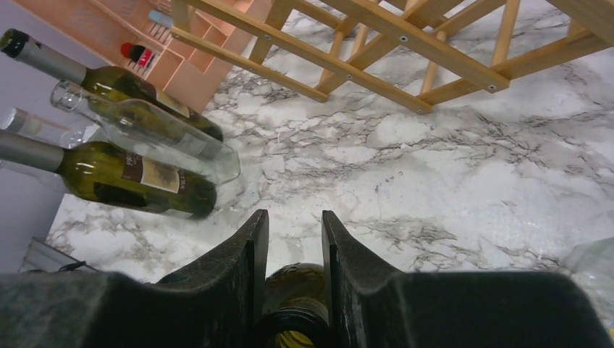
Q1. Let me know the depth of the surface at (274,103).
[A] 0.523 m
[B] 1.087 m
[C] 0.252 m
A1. [A]

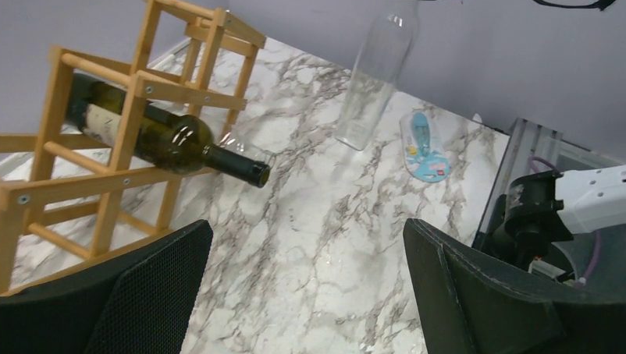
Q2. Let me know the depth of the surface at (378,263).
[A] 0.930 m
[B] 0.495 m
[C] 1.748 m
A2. [B]

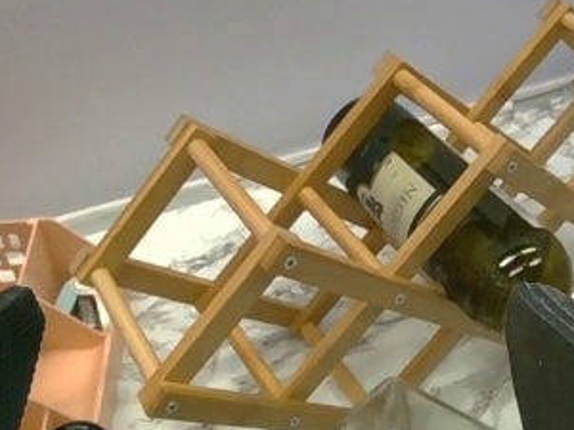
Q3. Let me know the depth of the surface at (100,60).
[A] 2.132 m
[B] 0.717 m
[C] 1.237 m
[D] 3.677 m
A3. [B]

